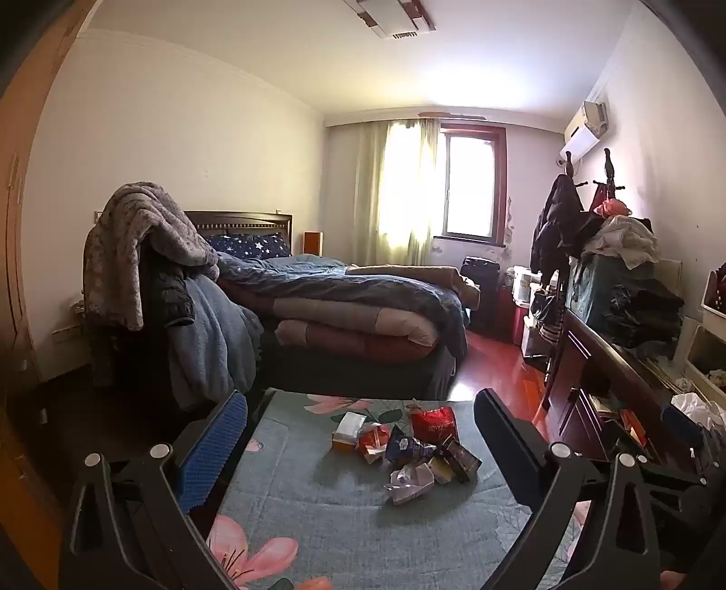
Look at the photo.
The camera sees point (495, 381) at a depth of 69.7 in.
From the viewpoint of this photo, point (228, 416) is 3.7 in away.
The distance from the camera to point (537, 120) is 85.6 in.
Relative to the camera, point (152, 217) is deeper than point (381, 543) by 6.9 in.
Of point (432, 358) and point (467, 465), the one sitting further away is point (432, 358).
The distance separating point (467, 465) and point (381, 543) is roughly 8.1 in.
